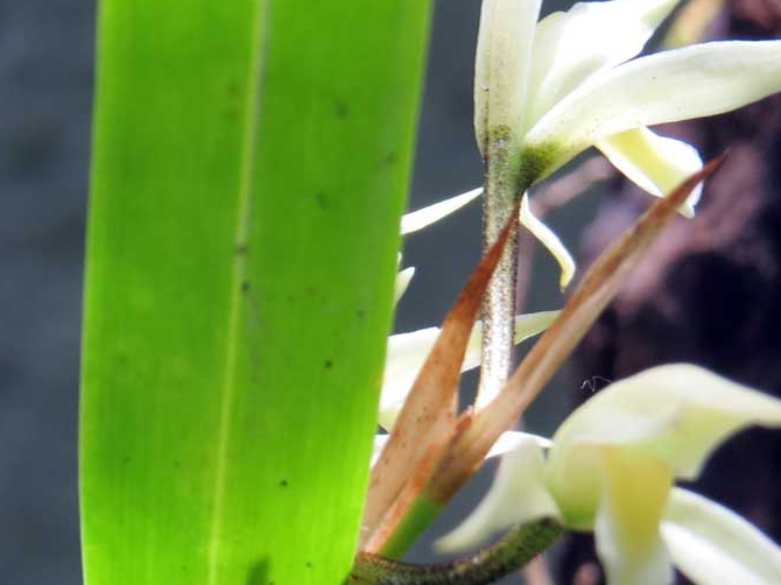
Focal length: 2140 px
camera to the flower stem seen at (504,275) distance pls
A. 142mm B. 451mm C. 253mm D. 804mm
A.
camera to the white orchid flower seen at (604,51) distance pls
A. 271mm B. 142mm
B.
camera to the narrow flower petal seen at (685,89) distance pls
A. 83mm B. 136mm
B.
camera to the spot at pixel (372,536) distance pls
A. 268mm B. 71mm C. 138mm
C.
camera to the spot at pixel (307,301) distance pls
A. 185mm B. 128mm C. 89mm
B.
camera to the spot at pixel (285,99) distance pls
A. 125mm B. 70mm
A.
